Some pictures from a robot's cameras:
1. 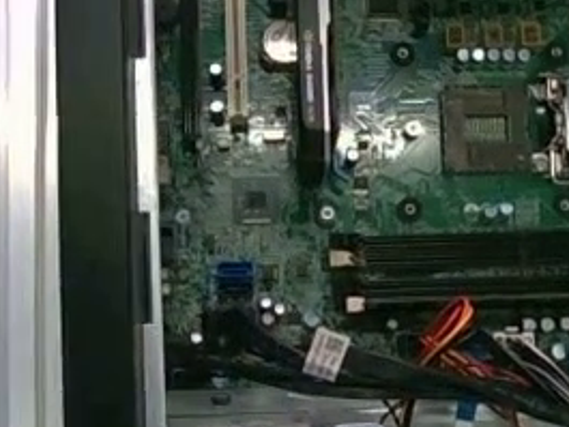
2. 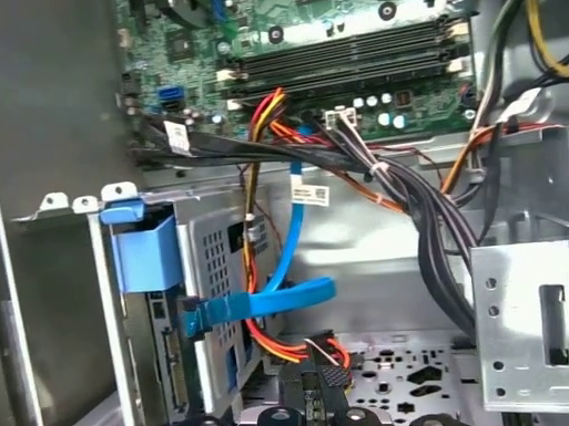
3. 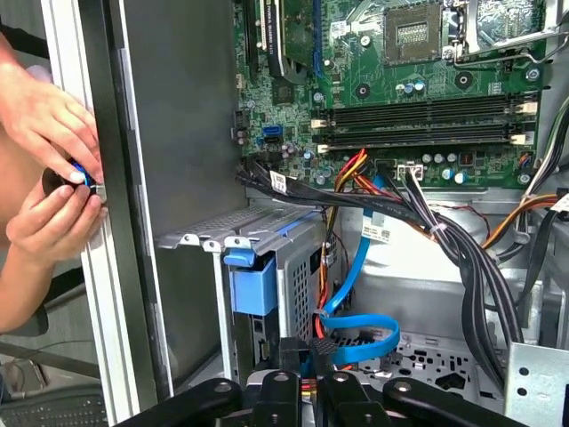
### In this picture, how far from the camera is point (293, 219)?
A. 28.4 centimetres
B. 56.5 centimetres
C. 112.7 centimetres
A.

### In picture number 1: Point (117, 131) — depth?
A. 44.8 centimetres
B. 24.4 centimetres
B.

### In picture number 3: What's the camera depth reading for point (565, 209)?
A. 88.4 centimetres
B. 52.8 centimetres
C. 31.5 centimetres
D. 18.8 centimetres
D.

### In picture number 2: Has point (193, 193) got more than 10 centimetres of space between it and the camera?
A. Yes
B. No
A.

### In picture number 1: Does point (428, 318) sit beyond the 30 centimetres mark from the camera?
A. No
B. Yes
B.

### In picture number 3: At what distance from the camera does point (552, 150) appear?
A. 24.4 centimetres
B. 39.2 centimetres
A.

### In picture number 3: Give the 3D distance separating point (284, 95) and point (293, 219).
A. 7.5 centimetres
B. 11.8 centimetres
B.

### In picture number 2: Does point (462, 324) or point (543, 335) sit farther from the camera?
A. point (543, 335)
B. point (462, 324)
B.

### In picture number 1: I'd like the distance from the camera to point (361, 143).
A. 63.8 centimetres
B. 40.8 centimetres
B.

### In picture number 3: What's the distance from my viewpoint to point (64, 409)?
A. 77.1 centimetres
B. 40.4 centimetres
A.

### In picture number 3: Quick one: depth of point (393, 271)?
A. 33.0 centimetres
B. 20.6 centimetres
A.

